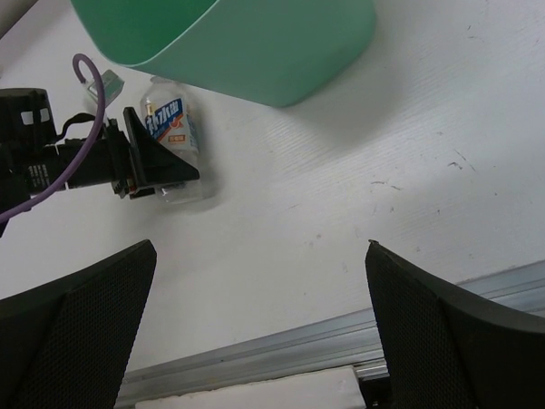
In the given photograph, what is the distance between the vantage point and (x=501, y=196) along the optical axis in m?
0.380

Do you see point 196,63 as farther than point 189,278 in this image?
No

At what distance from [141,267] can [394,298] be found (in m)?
0.092

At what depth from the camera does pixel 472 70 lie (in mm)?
385

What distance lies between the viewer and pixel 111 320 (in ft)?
0.363

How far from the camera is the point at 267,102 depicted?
17.05 inches

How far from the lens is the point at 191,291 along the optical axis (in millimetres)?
560

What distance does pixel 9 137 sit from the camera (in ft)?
1.204

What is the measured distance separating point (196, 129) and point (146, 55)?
0.235m

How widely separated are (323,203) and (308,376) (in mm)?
239

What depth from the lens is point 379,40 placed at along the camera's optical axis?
42.1cm

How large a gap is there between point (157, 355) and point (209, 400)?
4.63 inches

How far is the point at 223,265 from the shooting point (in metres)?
0.533

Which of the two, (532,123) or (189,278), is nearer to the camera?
(532,123)

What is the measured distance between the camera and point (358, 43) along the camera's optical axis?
0.396m

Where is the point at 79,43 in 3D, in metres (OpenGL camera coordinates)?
(-0.341, 0.285, -0.624)

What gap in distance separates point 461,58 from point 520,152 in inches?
4.76

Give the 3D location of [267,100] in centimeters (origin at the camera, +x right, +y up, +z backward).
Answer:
(-0.6, 12.2, -41.6)

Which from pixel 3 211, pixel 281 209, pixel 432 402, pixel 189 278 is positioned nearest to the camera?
pixel 432 402

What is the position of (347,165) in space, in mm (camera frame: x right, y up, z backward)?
(94, 49, -447)

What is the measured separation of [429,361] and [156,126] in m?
0.469

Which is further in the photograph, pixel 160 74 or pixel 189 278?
pixel 189 278

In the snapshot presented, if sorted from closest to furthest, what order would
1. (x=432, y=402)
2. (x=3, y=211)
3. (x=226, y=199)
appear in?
(x=432, y=402) < (x=3, y=211) < (x=226, y=199)
